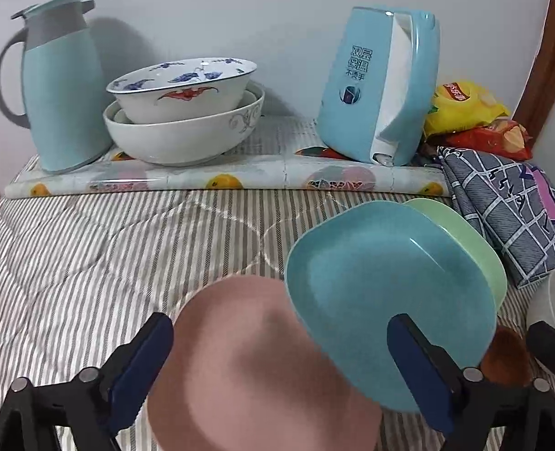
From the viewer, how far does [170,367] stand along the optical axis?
15.3 cm

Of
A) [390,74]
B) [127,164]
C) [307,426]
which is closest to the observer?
[307,426]

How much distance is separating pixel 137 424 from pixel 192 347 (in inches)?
2.86

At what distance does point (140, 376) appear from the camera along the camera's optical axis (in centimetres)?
7.5

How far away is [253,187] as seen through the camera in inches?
11.31

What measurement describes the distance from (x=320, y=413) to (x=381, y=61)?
12.83 inches

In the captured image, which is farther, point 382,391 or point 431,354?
point 382,391

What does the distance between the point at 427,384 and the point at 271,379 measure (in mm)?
121

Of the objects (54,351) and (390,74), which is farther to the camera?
(390,74)

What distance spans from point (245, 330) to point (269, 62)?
1.209ft

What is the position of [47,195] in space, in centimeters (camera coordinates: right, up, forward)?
(-28.8, 4.1, 26.2)

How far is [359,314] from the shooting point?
168 mm

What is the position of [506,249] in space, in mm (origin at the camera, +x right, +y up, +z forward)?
(242, -22, 222)

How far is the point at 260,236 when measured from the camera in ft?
0.839

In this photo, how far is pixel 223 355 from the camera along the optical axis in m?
0.175

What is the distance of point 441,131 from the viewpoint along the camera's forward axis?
35.0cm

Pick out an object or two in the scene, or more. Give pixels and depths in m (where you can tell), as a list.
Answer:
- green plate (472,237): 0.246 m
- pink plate (262,387): 0.163 m
- blue plate (390,300): 0.174 m
- blue kettle (381,86): 0.265 m
- teal thermos jug (57,86)

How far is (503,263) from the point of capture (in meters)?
0.243
